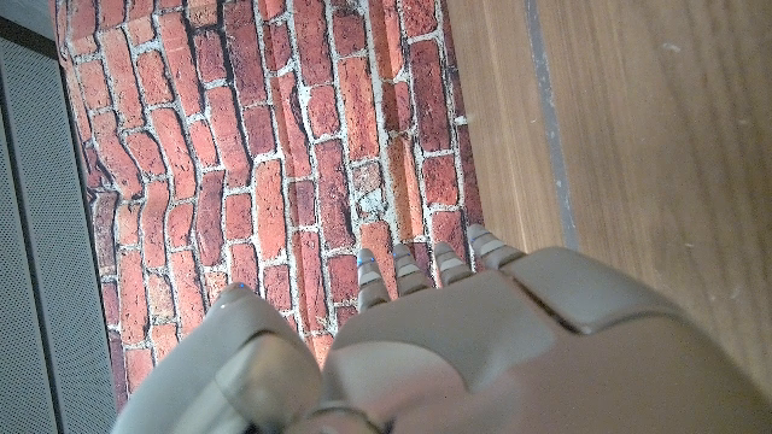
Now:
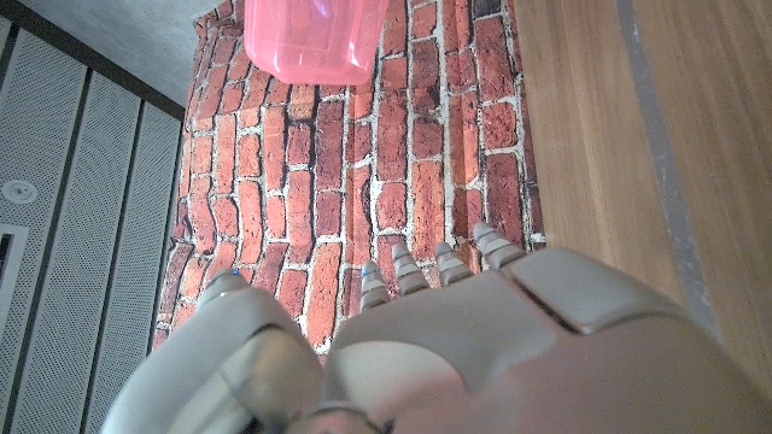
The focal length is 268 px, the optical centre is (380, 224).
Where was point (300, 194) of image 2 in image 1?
[225, 114]
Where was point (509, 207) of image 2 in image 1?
[434, 95]
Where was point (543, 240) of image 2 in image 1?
[465, 122]
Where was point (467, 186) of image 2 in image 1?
[394, 79]
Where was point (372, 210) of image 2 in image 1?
[304, 119]
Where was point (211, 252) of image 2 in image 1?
[141, 195]
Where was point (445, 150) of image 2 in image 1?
[369, 43]
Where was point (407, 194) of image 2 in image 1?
[336, 96]
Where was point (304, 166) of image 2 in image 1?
[222, 82]
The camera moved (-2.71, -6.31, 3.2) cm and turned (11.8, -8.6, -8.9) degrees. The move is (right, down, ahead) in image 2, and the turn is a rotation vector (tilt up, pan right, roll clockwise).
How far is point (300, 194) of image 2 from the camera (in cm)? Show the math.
In image 1: (225, 114)
Lens distortion: small, but non-square pixels can throw off triangulation
Estimated depth ≈ 56.8 cm
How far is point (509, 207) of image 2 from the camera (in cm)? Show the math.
In image 1: (434, 95)
Lens distortion: small, but non-square pixels can throw off triangulation
Estimated depth ≈ 45.7 cm
